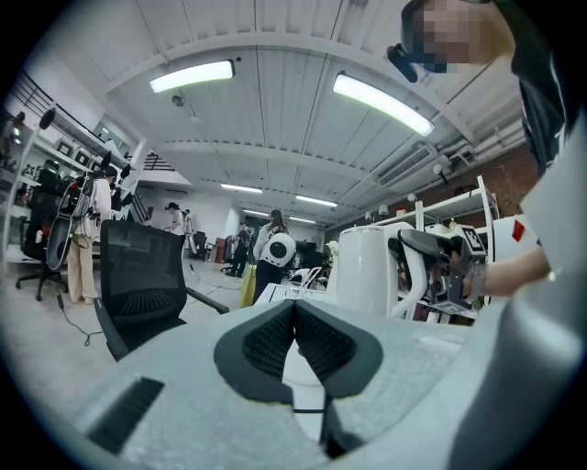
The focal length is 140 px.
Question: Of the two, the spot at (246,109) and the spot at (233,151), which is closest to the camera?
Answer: the spot at (246,109)

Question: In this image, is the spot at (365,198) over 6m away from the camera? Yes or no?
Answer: No

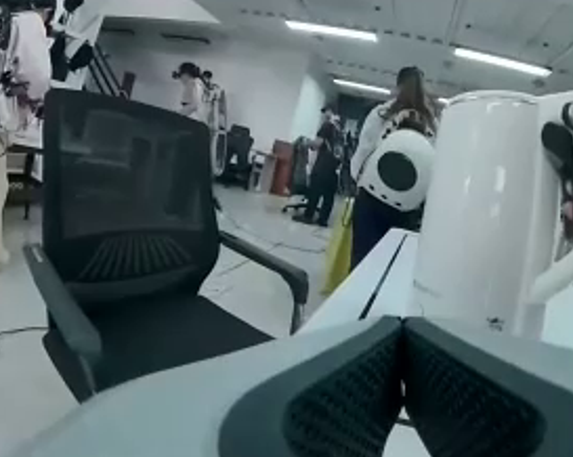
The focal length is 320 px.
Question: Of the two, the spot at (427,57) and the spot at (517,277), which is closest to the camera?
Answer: the spot at (517,277)

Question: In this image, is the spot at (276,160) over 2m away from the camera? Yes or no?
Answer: Yes

